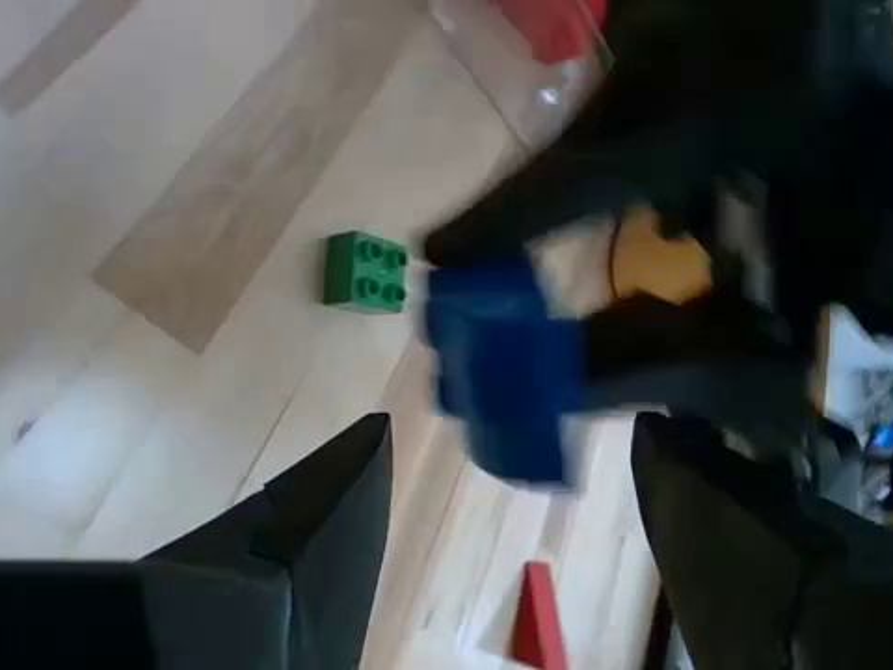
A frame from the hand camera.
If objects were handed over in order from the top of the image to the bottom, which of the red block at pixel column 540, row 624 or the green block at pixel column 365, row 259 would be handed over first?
The green block.

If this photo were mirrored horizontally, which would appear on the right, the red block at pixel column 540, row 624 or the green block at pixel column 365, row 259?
The green block.

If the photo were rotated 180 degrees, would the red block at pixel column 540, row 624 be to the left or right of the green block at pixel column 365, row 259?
Left.

